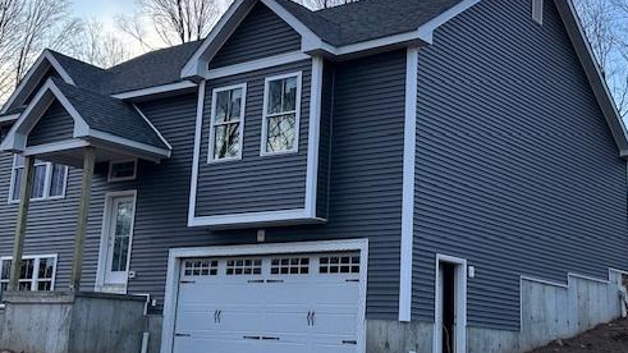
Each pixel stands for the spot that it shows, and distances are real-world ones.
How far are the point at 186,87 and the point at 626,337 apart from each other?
36.4 ft

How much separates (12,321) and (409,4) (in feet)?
33.4

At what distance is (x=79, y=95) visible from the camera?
54.9 ft

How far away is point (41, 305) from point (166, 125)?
186 inches

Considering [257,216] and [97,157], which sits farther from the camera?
[97,157]

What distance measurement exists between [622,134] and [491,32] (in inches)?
250

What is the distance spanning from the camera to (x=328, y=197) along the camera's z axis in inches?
548

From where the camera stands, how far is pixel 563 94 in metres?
18.4

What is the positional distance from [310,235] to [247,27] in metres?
4.39

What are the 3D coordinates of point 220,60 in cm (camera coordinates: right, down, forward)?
(-187, -232, 1574)

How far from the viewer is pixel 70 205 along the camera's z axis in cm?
1892

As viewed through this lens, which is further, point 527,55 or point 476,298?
point 527,55

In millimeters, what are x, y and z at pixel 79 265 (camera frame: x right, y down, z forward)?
(-4509, 1711, 15289)

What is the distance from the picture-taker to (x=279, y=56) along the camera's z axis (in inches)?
578

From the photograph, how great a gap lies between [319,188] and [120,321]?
200 inches

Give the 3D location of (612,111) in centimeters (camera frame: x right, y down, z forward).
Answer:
(759, -164, 1972)

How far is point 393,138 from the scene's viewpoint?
44.0 feet

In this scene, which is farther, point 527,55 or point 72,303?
point 527,55

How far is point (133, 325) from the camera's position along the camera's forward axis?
16.0m

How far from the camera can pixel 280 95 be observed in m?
14.6

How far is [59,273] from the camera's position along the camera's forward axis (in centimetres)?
1861
